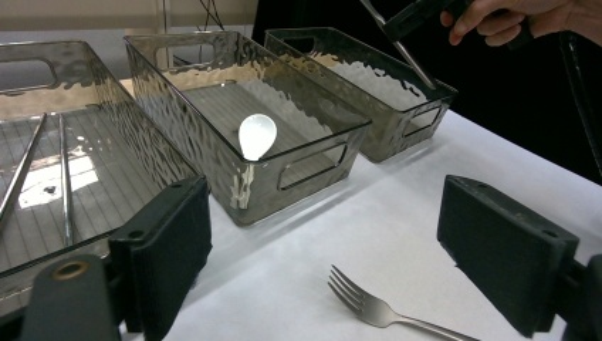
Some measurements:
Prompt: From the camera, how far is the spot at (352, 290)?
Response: 9.5in

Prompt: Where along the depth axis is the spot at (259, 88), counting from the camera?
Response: 17.4in

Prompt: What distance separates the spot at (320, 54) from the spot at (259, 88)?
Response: 7.7in

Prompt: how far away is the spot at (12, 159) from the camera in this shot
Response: 10.9in

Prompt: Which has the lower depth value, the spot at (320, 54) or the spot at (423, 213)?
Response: the spot at (423, 213)

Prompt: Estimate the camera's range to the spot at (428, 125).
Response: 16.7in

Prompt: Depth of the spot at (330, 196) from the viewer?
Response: 12.8in

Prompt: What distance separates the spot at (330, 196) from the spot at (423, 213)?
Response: 4.1in

